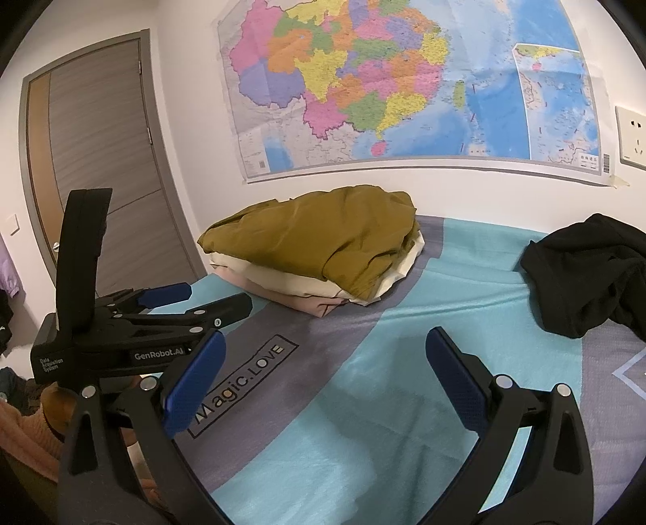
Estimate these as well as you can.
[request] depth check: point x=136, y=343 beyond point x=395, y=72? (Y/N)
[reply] N
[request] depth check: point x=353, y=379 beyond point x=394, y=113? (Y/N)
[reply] N
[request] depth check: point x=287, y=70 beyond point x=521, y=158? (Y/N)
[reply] Y
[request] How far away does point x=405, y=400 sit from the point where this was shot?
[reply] 0.201 m
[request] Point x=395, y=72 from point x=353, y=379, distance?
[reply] 0.518 m
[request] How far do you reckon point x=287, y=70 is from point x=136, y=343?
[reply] 0.710 m
